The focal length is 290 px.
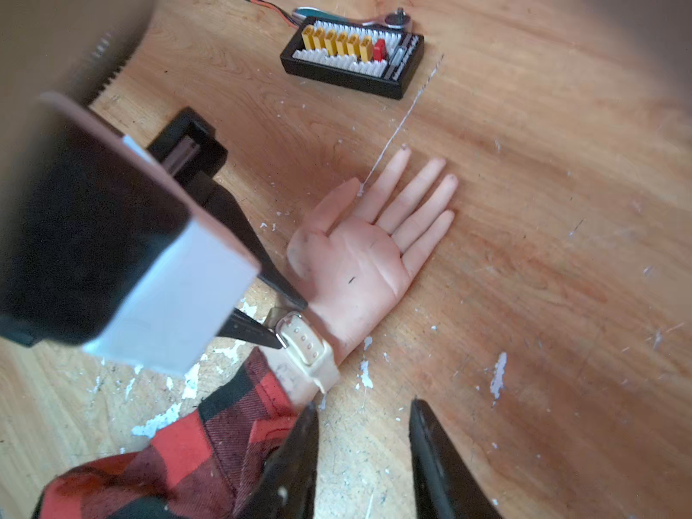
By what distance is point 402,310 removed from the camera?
219 millimetres

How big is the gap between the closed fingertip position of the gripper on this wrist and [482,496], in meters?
0.042

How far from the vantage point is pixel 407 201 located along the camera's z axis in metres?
0.232

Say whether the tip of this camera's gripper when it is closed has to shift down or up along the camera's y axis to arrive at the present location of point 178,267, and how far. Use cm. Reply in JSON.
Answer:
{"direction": "up", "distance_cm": 4.7}

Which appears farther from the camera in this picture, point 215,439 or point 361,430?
point 361,430

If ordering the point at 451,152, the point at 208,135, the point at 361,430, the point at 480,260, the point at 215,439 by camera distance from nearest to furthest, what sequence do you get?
1. the point at 208,135
2. the point at 215,439
3. the point at 361,430
4. the point at 480,260
5. the point at 451,152

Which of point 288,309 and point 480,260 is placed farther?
point 480,260

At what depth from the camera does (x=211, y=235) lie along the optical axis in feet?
0.223

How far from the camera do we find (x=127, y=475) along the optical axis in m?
0.165

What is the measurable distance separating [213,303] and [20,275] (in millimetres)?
31

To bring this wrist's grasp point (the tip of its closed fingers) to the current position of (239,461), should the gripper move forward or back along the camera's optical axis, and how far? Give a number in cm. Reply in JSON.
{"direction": "forward", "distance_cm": 5.8}

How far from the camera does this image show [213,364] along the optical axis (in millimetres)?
234

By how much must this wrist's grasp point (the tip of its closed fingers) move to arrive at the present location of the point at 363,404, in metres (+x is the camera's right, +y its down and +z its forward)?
(0.006, 0.045, 0.107)

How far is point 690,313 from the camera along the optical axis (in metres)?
0.180

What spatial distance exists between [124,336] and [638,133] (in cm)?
35.5

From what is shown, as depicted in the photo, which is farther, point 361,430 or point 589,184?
point 589,184

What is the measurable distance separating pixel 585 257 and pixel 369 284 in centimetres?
16.3

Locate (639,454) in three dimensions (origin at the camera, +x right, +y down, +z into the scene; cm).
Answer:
(17.3, 10.7, 16.2)

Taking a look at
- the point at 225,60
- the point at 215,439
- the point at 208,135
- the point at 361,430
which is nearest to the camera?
the point at 208,135

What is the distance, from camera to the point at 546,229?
0.714 ft

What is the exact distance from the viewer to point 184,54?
386 mm

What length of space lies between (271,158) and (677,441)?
35.8 centimetres

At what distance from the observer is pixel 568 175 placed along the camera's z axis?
0.750 ft

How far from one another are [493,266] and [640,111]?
19.2 centimetres

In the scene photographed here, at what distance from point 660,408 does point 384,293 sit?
18.0 centimetres

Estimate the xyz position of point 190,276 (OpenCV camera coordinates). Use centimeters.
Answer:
(-3.5, 0.4, 6.8)

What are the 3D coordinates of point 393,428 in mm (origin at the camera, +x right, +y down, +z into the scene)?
(32, 105, 194)
